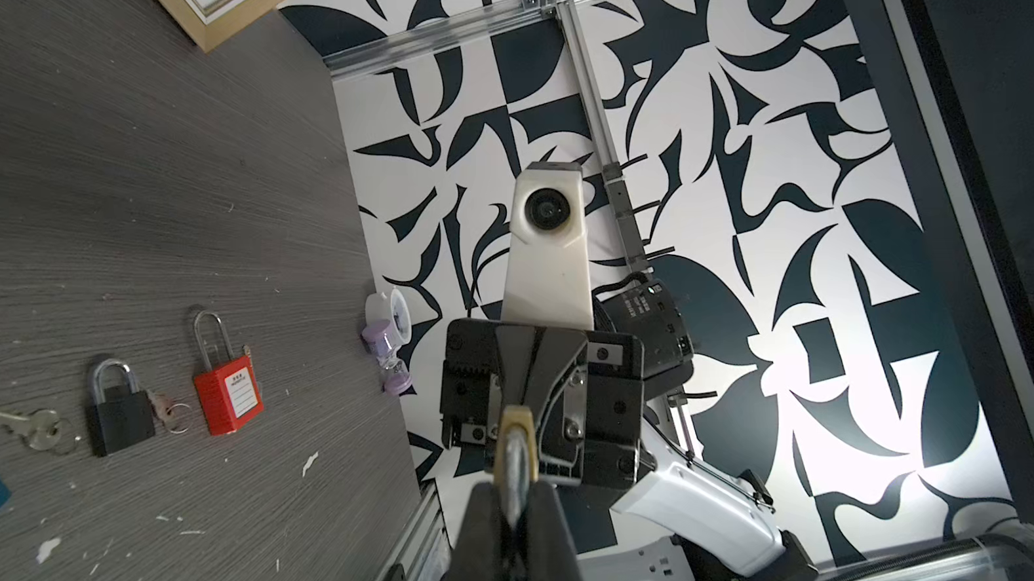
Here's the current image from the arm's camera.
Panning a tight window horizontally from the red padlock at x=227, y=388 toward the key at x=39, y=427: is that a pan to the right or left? Left
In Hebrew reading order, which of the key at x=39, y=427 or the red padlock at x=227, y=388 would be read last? The key
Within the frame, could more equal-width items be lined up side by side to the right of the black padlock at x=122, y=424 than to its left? Yes
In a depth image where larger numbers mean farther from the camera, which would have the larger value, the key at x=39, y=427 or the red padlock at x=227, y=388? The red padlock
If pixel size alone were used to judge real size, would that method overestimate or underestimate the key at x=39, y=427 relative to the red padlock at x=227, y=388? Overestimate
